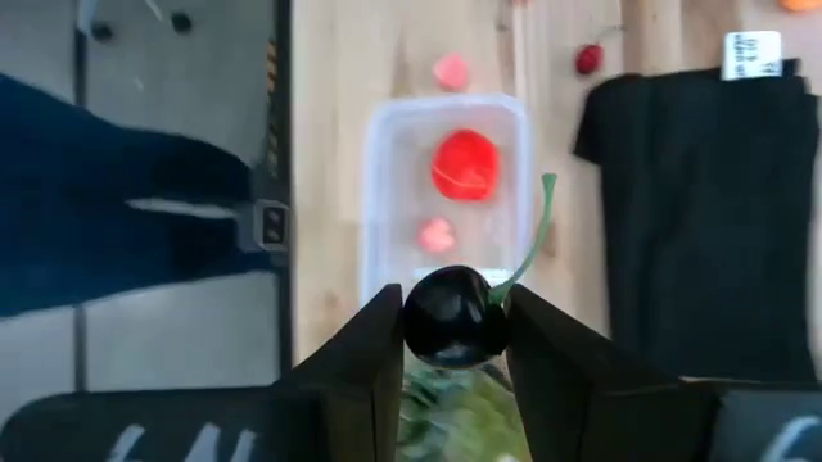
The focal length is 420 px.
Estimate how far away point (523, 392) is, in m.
0.09
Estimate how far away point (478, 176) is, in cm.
32.2
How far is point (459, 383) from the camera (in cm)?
30.8
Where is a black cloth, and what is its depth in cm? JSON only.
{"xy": [698, 141], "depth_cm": 31.8}
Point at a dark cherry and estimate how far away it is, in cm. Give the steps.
Location: (455, 326)
Opposite edges: (429, 274), (474, 365)
Apparent size = √((474 - 429)² + (365 - 274)²) = 102 px
Actual size ≈ 2.4 cm
Depth = focal length × actual size / apparent size = 420 × 2.4 / 102 = 9.9 cm
